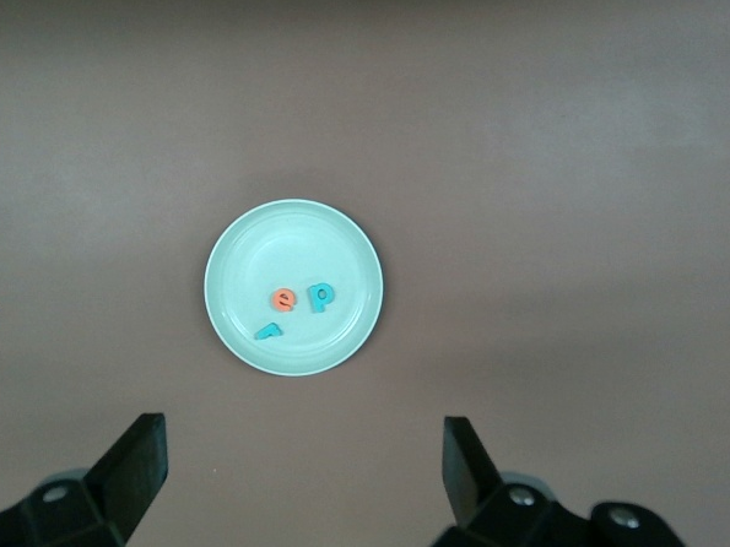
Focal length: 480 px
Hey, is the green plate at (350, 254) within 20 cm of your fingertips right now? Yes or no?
No.

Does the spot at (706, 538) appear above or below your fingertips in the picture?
Below.

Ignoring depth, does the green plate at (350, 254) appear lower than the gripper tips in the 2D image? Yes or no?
No.

